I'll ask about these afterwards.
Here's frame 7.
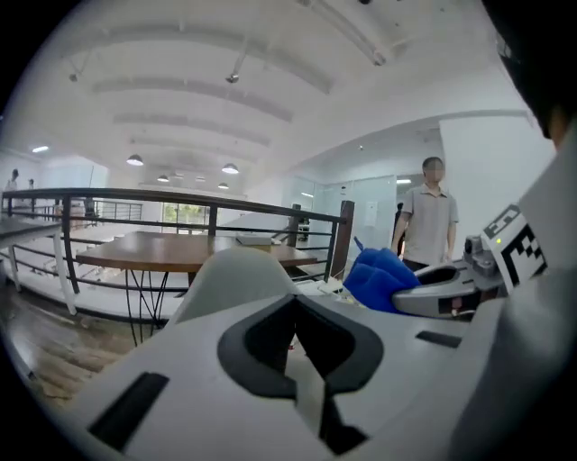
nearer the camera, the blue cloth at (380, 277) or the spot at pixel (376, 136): the blue cloth at (380, 277)
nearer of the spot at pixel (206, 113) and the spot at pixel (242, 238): the spot at pixel (242, 238)
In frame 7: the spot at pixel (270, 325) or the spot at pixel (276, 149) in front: the spot at pixel (270, 325)
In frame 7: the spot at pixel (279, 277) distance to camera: 46.1 cm
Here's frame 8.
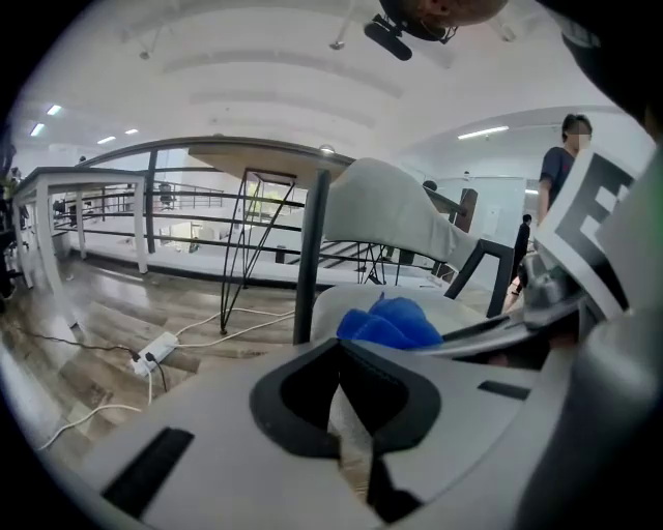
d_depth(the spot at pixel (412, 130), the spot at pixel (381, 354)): 206.1 cm
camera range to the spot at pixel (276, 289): 106.8 cm
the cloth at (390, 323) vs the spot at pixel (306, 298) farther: the spot at pixel (306, 298)
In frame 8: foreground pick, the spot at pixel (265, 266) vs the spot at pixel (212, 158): the spot at pixel (212, 158)
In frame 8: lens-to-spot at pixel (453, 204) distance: 131.9 cm
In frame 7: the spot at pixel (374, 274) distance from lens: 14.5 cm
